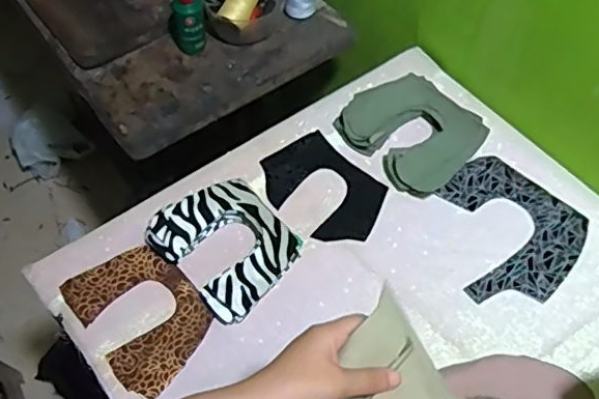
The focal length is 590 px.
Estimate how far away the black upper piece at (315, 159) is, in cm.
74.0
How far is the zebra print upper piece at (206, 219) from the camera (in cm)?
69.2
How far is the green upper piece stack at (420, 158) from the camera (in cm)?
75.6
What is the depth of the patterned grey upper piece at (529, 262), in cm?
69.7
